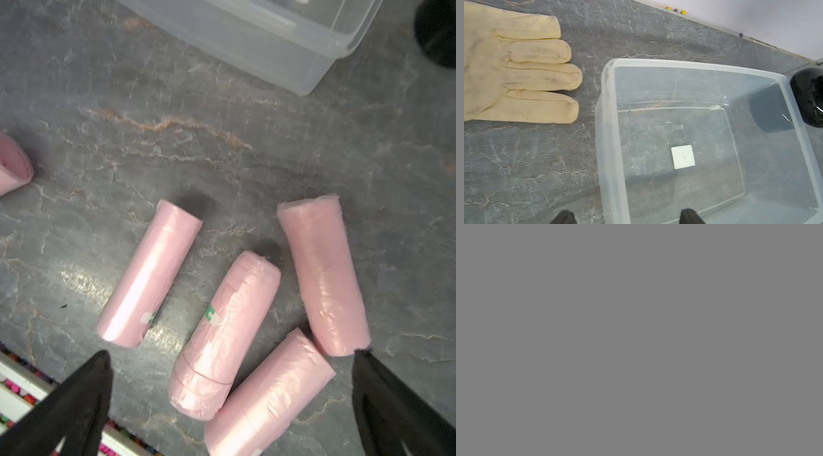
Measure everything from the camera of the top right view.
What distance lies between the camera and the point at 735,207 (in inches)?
12.07

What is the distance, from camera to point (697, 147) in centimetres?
30.2

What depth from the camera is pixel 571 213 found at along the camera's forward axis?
0.088 m

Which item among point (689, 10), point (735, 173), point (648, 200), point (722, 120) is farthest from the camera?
point (689, 10)

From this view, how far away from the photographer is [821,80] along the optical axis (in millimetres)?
329

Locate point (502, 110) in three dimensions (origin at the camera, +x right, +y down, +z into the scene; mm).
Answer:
(-150, -1, 172)

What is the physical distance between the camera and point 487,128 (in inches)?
6.62

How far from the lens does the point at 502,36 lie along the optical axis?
0.622 ft

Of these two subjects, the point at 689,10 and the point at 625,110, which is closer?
the point at 625,110

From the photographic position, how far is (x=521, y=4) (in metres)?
0.221

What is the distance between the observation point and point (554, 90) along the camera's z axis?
0.204 metres

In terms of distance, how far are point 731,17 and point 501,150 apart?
0.502 metres

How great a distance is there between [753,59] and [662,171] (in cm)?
36.6

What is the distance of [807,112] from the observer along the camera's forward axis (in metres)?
0.328

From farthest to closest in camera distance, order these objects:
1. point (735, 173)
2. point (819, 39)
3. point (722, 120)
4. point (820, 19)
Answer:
point (819, 39) > point (820, 19) > point (722, 120) > point (735, 173)

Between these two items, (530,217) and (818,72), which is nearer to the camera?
(530,217)

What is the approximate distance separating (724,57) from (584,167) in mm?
357

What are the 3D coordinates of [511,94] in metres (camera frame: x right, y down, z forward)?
(-0.146, -0.018, 0.180)

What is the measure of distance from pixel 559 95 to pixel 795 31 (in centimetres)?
61.6

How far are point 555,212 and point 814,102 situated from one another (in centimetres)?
41.3

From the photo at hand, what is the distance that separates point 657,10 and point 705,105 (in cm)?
18.8

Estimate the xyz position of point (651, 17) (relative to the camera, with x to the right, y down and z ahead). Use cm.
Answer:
(1.1, -16.0, 33.3)
